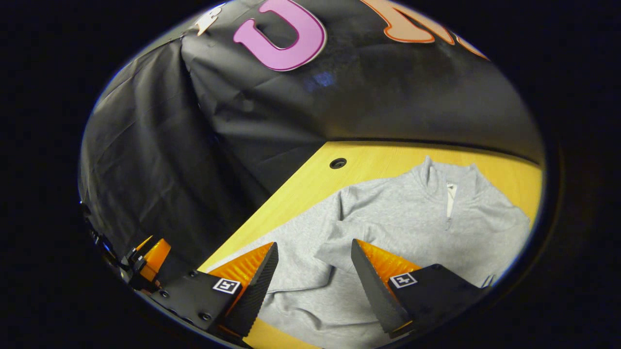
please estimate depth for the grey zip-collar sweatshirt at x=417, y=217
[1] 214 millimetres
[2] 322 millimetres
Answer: 1
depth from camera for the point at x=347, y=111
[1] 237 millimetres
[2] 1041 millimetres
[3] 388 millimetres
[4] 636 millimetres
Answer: 3
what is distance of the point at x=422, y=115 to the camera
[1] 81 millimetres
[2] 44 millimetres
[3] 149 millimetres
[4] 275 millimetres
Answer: 4
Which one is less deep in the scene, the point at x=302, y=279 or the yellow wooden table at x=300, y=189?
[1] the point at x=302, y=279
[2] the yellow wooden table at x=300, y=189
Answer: 1
